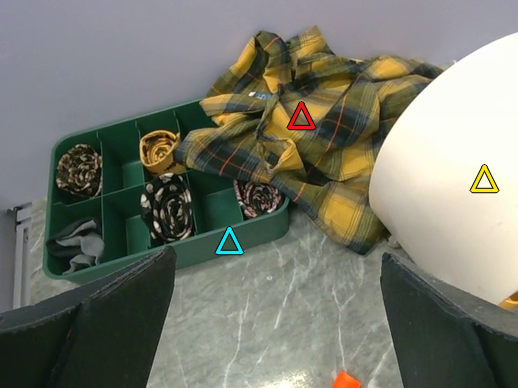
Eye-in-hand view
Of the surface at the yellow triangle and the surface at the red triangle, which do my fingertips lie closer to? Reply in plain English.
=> The jaws are nearer to one of the surface at the yellow triangle and the surface at the red triangle, namely the surface at the yellow triangle.
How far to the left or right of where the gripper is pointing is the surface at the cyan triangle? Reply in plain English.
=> Lining my fingers up with the surface at the cyan triangle takes a sideways move of 7.4 centimetres to the left.
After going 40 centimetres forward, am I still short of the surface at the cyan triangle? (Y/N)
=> N
